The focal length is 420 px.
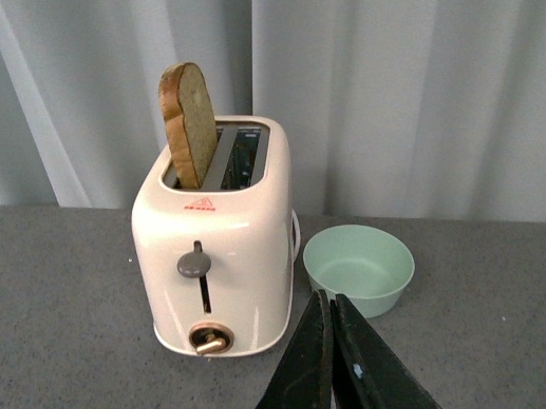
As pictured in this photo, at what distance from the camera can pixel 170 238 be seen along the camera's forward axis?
31.7cm

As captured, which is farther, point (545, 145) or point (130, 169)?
point (130, 169)

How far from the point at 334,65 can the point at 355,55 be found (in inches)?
1.09

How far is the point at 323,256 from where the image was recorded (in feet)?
1.642

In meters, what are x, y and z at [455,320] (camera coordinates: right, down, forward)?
(0.195, 0.125, 0.437)

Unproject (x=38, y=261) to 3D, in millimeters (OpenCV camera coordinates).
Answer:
(-295, 73, 536)

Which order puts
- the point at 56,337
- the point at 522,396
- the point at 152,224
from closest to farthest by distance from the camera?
the point at 152,224 → the point at 522,396 → the point at 56,337

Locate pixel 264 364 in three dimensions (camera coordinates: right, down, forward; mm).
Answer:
(-8, 152, 394)

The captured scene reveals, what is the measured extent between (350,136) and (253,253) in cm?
28.4

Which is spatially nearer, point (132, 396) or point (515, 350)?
point (132, 396)

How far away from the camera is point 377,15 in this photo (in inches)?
18.03

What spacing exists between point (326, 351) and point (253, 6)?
0.428m

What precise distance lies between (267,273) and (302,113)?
0.841ft

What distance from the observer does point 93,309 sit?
0.462m

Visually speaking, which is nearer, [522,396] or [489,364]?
[522,396]

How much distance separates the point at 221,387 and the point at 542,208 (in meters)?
0.504

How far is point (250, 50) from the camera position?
0.496 meters

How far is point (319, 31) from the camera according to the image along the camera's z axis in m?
0.478

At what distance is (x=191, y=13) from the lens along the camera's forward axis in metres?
0.451

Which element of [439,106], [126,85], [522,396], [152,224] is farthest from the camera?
[126,85]

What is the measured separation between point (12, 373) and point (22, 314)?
8.0 centimetres

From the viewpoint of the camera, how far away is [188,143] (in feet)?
1.184

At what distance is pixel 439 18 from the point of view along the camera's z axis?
0.446m
